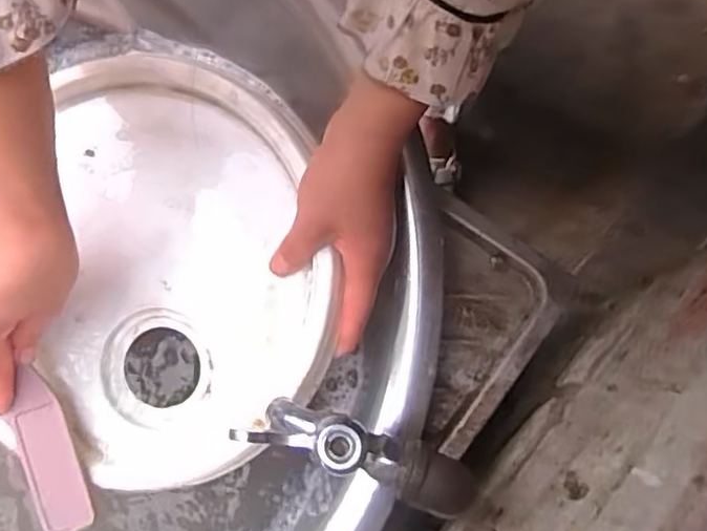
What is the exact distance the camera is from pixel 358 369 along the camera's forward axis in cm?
47.4

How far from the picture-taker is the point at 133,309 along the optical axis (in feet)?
1.484

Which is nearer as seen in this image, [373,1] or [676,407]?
[676,407]

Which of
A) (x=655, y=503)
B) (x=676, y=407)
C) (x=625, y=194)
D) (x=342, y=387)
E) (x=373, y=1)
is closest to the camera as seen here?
(x=655, y=503)

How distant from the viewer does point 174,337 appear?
0.469 meters

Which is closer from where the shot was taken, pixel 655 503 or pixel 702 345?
pixel 655 503

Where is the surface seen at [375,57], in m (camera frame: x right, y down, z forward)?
(0.010, -0.113, 0.361)

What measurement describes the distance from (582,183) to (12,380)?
87.1 centimetres

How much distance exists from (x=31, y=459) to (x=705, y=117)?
39.48 inches

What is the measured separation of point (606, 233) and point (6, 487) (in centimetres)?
81.8

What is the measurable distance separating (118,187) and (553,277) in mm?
325

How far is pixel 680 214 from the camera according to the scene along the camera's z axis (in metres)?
0.954

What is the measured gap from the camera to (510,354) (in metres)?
0.485

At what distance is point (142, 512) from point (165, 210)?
0.212m

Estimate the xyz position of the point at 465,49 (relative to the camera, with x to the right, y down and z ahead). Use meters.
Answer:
(0.056, -0.112, 0.349)

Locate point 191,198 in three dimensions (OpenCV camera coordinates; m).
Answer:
(-0.116, -0.047, 0.456)

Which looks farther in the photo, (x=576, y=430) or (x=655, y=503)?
(x=576, y=430)

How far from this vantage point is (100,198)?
45.9cm

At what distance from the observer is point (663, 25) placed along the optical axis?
116.5 centimetres

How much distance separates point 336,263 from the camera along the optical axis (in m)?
0.432

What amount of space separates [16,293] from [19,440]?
12.3cm

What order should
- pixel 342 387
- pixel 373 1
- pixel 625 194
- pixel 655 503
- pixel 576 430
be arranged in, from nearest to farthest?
pixel 655 503
pixel 373 1
pixel 576 430
pixel 342 387
pixel 625 194

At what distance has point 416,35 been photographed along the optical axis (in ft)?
1.124
